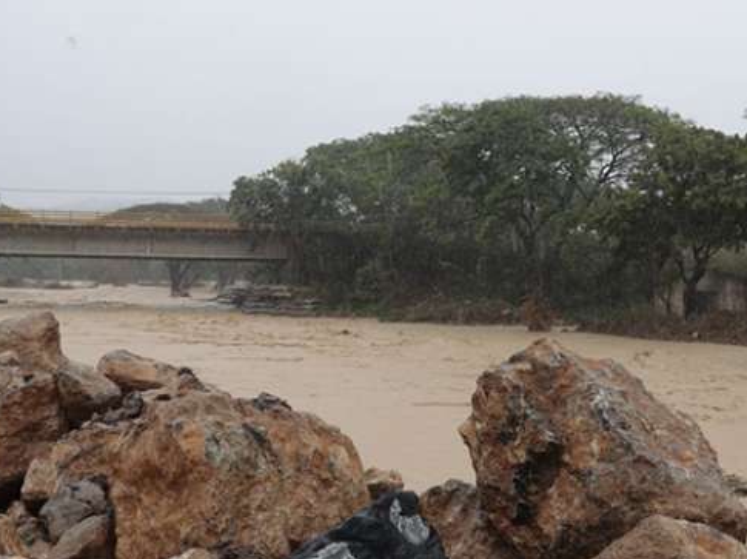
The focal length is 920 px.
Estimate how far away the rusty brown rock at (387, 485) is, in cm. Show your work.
Edge pixels: (365, 483), (404, 483)
True size ≈ 21.5 cm
Size in the image = 404 - 365 = 39 px
Depth = focal length · true size / size in the image = 920 · 21.5 / 39 = 507.2 cm
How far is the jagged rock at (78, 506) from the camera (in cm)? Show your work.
Edge pixels: (41, 521), (104, 488)
True size ≈ 34.4 cm
Size in the image = √((104 - 41)² + (521 - 488)²) = 71 px
Depth = focal length · true size / size in the image = 920 · 34.4 / 71 = 445.7 cm
